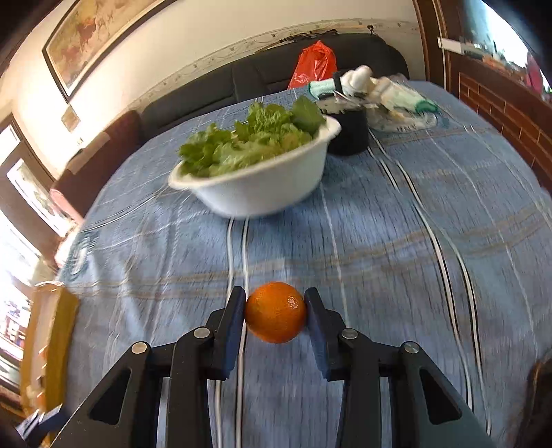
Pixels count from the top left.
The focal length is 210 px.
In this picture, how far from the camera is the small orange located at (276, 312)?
10.2 cm.

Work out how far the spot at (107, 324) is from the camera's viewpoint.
17.7 cm.

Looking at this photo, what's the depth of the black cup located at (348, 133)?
18.4 cm.

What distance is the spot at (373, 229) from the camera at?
14.2 cm.

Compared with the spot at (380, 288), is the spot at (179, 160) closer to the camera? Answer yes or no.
No.

